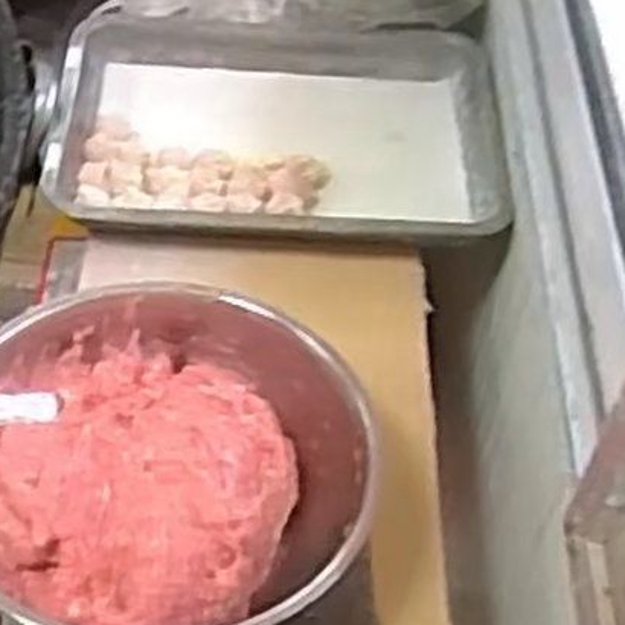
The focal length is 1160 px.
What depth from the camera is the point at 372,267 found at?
2.820 ft

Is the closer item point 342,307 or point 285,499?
point 285,499

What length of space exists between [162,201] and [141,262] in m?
0.052

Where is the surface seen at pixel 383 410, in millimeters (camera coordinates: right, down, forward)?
(45, 64, 762)

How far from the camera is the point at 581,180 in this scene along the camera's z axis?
23.30 inches

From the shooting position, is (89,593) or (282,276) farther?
(282,276)

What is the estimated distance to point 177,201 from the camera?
2.791 ft

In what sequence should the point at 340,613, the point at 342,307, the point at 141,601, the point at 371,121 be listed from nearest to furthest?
the point at 141,601
the point at 340,613
the point at 342,307
the point at 371,121

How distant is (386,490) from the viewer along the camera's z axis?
0.731m

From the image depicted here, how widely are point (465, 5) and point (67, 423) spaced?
21.48 inches

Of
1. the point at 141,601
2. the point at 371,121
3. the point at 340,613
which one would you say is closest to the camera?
the point at 141,601

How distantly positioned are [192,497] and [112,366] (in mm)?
114

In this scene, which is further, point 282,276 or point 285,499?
point 282,276

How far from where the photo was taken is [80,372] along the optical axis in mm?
700

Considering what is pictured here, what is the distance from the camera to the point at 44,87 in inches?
34.86

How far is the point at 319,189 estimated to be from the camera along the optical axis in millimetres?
904

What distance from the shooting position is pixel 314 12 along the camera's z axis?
0.980 meters

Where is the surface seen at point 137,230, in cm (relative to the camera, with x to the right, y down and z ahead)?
(-12.8, -6.0, 84.7)

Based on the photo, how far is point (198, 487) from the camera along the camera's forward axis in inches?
24.37

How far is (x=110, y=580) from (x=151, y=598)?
3.6cm

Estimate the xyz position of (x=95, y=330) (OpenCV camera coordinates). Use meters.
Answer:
(-0.132, 0.011, 0.700)

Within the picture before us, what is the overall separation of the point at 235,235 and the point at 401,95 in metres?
0.235

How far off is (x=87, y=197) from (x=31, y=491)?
300mm
